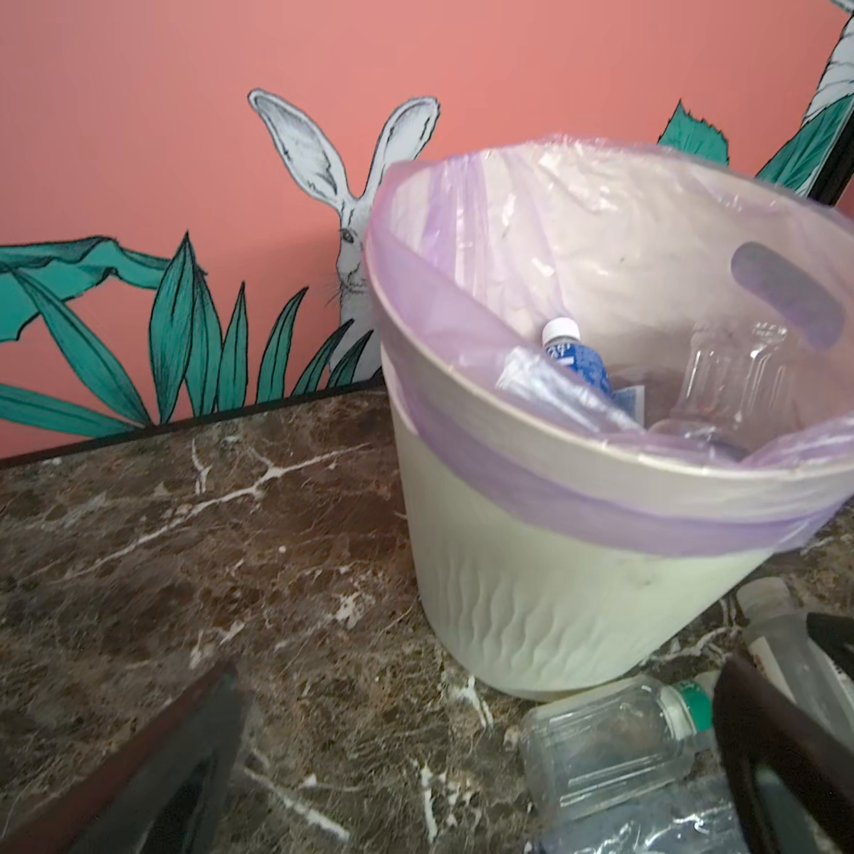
State the lateral offset of the blue label at pixel (581, 354) with respect to the gripper tips. Measure in millimeters. Answer: 81 mm right
Check the distance from my fingertips to the bottle at pixel (798, 668). Measure in millimeters. Answer: approx. 376 mm
please estimate depth for the blue label at pixel (581, 354)
Measure in millimeters. Answer: approx. 347 mm
